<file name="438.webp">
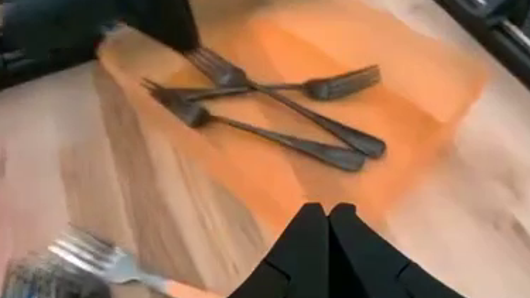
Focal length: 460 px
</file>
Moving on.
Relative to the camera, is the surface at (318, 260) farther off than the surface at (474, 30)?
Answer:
No.
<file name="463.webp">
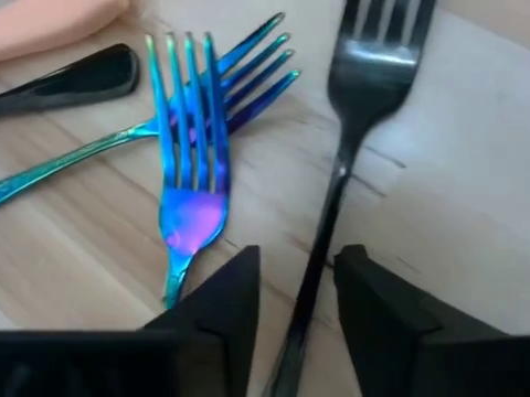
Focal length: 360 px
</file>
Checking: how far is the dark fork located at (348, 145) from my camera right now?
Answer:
9.7 centimetres, roughly.
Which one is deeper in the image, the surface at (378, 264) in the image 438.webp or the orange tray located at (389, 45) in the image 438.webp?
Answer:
The farther one is the orange tray located at (389, 45) in the image 438.webp.
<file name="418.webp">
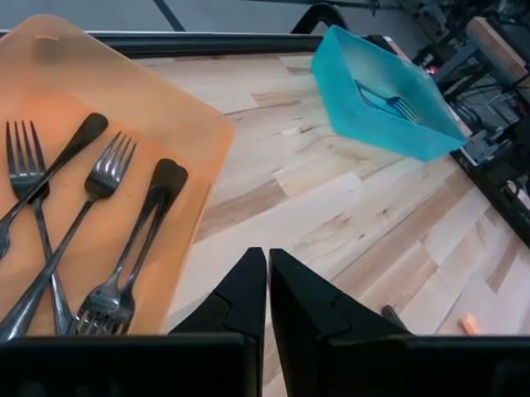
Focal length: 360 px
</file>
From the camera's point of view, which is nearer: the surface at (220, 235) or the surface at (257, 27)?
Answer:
the surface at (220, 235)
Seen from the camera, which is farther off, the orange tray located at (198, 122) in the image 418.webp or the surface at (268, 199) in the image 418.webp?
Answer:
The surface at (268, 199) in the image 418.webp, it's more distant.
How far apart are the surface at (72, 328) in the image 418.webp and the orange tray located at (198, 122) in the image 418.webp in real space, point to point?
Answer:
My estimate is 20.0 centimetres.
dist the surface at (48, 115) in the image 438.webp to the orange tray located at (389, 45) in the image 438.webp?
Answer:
The distance is about 33.0 centimetres.
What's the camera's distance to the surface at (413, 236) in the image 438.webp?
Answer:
The surface at (413, 236) in the image 438.webp sits about 32.7 centimetres away.
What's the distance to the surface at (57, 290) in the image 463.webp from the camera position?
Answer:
12.2 centimetres or so.
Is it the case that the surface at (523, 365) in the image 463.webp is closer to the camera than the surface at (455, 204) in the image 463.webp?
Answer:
Yes.
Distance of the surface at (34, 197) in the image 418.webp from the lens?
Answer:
Close to 26.1 centimetres.
